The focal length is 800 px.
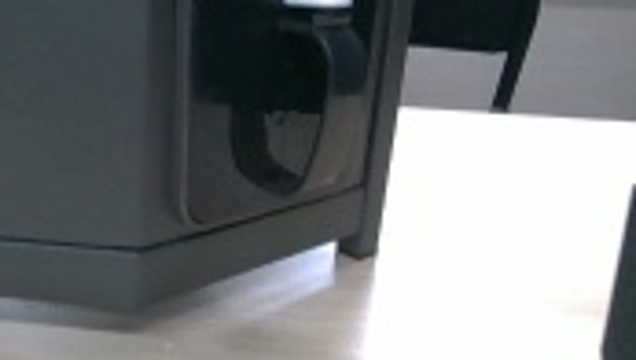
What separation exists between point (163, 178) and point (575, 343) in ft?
0.488

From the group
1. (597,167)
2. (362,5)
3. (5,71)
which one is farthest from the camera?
(597,167)

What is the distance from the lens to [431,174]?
17.57 inches

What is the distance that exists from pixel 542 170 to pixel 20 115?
323 millimetres

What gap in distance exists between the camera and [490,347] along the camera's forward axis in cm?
27.9

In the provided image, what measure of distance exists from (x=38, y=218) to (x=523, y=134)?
14.80 inches

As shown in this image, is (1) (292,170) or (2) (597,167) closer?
(1) (292,170)

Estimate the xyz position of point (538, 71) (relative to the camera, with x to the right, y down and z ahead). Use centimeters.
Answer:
(42.0, -21.5, 169.4)

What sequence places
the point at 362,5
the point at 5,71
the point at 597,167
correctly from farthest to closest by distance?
1. the point at 597,167
2. the point at 362,5
3. the point at 5,71

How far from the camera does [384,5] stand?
0.285 m

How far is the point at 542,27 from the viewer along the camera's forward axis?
166.4 centimetres

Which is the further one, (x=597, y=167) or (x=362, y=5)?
(x=597, y=167)

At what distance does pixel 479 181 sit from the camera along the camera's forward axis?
1.455ft

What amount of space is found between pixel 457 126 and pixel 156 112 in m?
0.353

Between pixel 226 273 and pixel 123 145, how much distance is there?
0.064 m

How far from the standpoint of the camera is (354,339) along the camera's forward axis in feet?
0.891

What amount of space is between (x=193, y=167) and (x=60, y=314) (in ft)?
0.255

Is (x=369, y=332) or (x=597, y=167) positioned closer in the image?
(x=369, y=332)

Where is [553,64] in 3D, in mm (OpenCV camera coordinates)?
(445, -228, 1687)

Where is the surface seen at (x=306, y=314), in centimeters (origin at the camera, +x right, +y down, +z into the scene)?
(-0.5, 4.7, 28.6)

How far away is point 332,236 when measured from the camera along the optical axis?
1.016 feet

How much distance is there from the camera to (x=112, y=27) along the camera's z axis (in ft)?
0.696

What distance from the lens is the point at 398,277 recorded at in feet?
1.059
